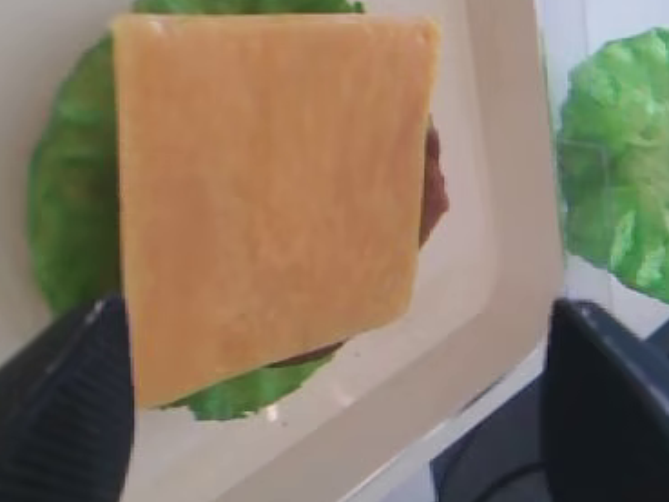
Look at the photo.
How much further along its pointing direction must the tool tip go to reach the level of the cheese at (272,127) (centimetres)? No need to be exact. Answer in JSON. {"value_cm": 8}
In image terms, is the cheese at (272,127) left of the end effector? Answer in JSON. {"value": true}
